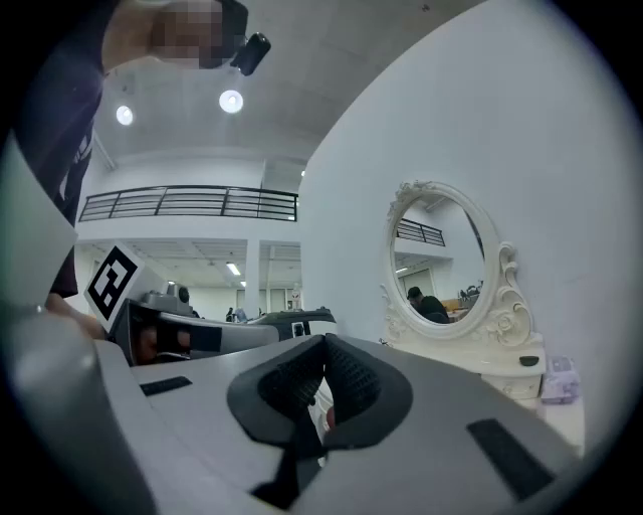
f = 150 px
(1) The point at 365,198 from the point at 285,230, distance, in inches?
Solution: Approximately 85.3 inches.
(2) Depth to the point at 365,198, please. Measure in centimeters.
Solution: 100.7 centimeters or so.
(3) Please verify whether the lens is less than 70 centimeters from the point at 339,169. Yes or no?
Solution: No.
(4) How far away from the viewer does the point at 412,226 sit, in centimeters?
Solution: That's 69.4 centimeters.
